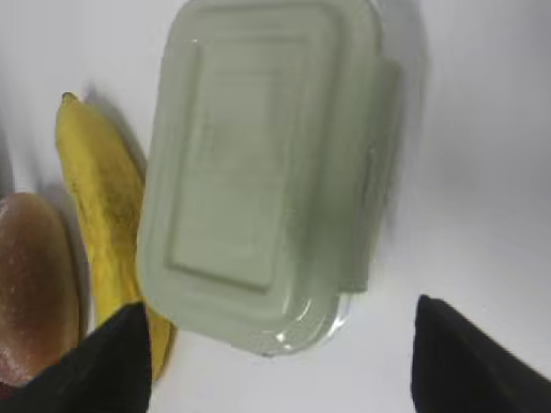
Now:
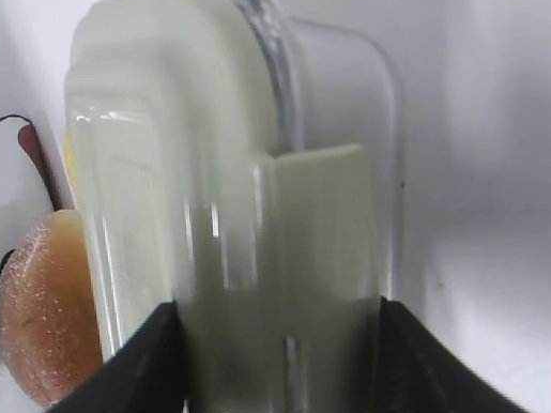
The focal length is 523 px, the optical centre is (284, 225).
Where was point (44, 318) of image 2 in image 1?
[6, 261]
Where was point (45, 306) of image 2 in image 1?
[8, 252]
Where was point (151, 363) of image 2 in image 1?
on the gripper
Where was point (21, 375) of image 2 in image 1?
out of view
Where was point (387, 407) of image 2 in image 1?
on the gripper
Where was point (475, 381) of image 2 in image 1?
on the gripper
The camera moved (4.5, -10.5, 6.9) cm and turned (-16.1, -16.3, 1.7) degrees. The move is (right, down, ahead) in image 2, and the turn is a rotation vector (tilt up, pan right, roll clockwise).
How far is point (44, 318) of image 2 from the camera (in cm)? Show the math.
In image 1: (6, 261)
Lens distortion: small
Without the rotation = (6, 261) rotated by (16.1, 16.3, -1.7) degrees = (172, 121)
Shift in y = 121 − 318 = -197 px
Pixels from centre = 121 − 225 = -104 px
Depth = (focal length × move down − pixels from centre × move ahead) ÷ shift = (523 × (-10.5) − (-104) × 6.9) ÷ (-197) = (-5491.5 − (-717.6)) ÷ (-197) = -4773.9 ÷ (-197) = 24.2 cm
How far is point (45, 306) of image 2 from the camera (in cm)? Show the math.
In image 1: (8, 252)
Lens distortion: small
Without the rotation = (8, 252) rotated by (16.1, 16.3, -1.7) degrees = (173, 112)
Shift in y = 112 − 306 = -194 px
Pixels from centre = 112 − 225 = -113 px
Depth = (focal length × move down − pixels from centre × move ahead) ÷ shift = (523 × (-10.5) − (-113) × 6.9) ÷ (-194) = (-5491.5 − (-779.7)) ÷ (-194) = -4711.8 ÷ (-194) = 24.3 cm
